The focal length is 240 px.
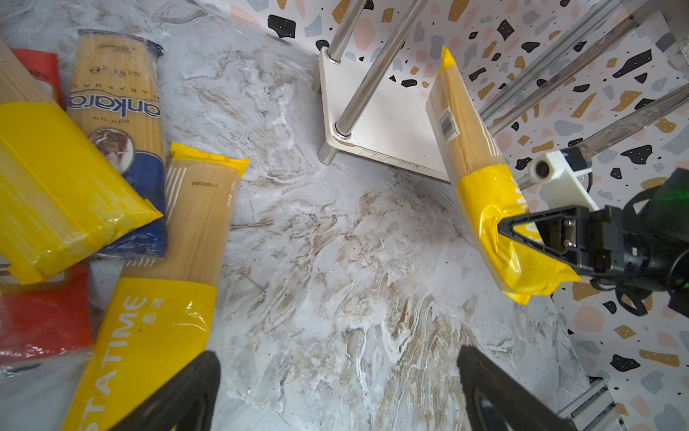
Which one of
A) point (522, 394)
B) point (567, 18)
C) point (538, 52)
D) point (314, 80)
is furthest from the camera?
point (538, 52)

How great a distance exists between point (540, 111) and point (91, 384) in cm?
99.2

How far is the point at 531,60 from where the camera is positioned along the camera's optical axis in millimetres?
666

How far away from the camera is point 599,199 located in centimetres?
57.7

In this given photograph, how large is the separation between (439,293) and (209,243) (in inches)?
14.10

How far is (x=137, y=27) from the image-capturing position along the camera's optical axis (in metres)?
0.34

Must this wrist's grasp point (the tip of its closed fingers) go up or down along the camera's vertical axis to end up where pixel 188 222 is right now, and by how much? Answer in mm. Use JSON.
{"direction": "up", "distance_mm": 55}

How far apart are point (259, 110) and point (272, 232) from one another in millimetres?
197

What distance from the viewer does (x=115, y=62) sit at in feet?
0.89

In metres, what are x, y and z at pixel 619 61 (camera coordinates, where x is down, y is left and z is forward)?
(-0.358, -0.644, 0.560)

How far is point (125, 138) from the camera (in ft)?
0.80

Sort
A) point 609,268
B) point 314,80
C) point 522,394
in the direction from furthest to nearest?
point 314,80 → point 609,268 → point 522,394

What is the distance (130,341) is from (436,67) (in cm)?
78.1

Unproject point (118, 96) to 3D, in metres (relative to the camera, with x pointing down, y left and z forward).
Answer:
(-0.131, 0.235, 0.257)

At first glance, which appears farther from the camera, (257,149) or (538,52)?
(538,52)

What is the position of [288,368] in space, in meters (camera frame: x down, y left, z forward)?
(0.143, 0.056, 0.263)

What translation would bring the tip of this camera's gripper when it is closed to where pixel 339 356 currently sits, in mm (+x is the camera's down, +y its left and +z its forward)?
(95, 0, 200)

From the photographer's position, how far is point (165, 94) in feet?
1.05

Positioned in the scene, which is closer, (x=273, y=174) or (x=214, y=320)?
(x=214, y=320)

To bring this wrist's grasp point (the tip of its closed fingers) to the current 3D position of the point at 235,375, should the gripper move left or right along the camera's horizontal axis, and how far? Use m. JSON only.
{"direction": "left", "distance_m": 0.103}

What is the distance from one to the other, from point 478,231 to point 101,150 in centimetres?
38.4

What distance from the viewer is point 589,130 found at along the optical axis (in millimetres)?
598

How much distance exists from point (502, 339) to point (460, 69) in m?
0.63

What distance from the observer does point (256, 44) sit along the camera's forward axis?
439 mm

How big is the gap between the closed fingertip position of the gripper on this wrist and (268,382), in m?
0.20

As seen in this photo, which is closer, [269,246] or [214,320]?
[214,320]

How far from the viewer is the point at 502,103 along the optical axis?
2.470 feet
